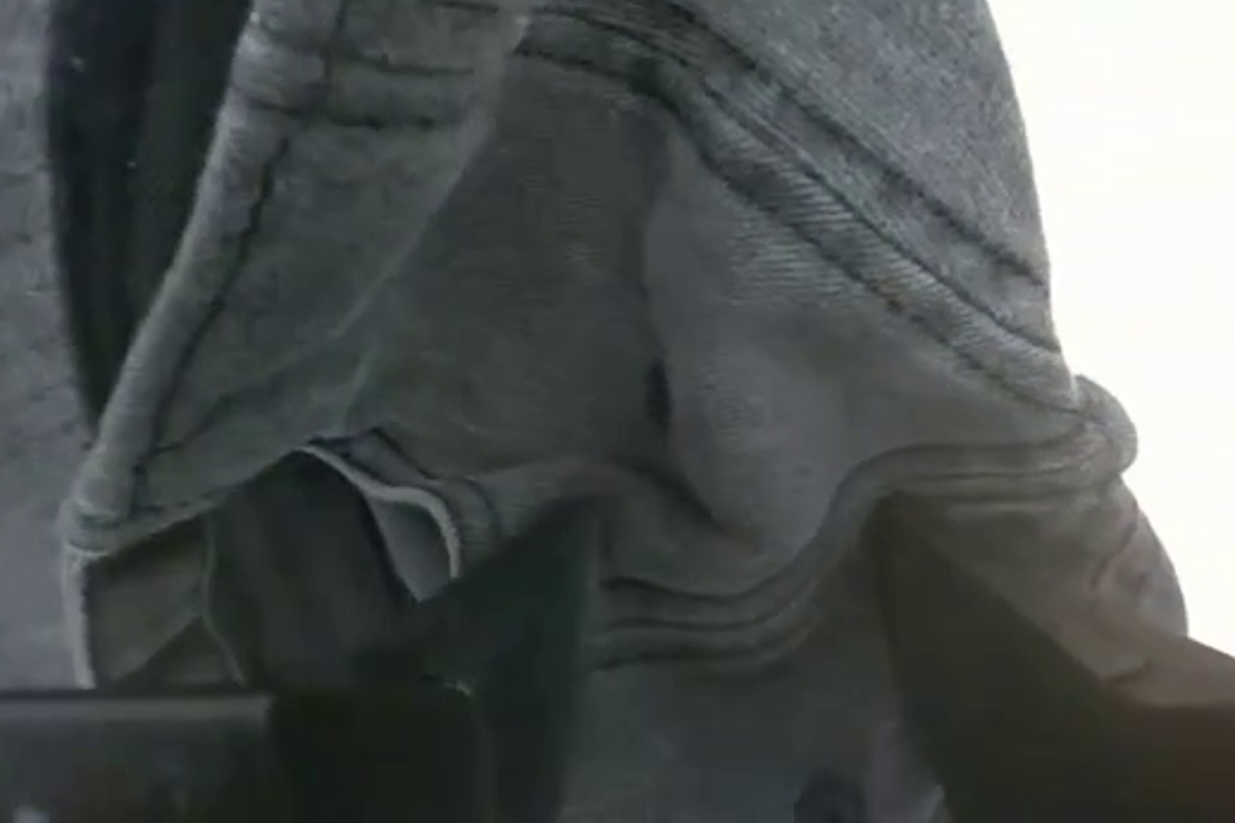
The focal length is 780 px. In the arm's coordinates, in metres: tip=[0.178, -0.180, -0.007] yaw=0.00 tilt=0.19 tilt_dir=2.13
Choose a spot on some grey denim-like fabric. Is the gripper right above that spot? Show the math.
Grey denim-like fabric: pixel (704, 370)
Where the gripper would land: (747, 531)
Gap right in the image ≈ -0.006 m
Gap up in the image ≈ 0.023 m
Image right, in the arm's axes = (cos(yaw), sin(yaw)) = (cos(0.00), sin(0.00)) = (1.000, 0.000)
Image up, in the arm's axes = (-sin(yaw), cos(yaw)) = (0.000, 1.000)
Move = gap right × image right + gap up × image up = -0.006 × (1.000, 0.000) + 0.023 × (0.000, 1.000) = (-0.006, 0.023) m
New position = tip + move = (0.178, -0.180) + (-0.006, 0.023) = (0.172, -0.157) m
Length of the move = √((-0.006)² + 0.023²) = 0.024 m
Lined up (within 0.02 m)? 0.024 ≥ 0.02, so no
